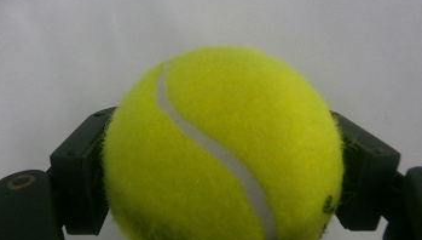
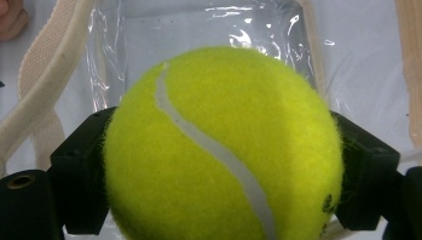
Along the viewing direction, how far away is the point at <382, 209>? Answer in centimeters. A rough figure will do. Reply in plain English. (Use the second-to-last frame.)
8 cm.
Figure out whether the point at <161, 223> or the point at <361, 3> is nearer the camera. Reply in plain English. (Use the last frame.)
the point at <161, 223>
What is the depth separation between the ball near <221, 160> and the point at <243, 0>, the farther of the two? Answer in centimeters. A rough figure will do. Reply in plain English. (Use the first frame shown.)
The gap is 7 cm.
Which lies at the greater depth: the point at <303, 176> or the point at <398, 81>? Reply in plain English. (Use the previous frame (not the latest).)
The point at <398, 81> is the more distant one.
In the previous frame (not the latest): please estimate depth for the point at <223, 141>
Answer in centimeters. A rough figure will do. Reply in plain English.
Approximately 6 cm.
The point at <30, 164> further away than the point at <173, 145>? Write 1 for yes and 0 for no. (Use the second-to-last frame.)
1
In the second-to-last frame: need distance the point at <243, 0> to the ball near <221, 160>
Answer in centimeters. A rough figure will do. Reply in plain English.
They're about 10 cm apart.
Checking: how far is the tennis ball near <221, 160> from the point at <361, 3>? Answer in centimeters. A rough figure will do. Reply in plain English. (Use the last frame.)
Roughly 35 cm in a straight line.
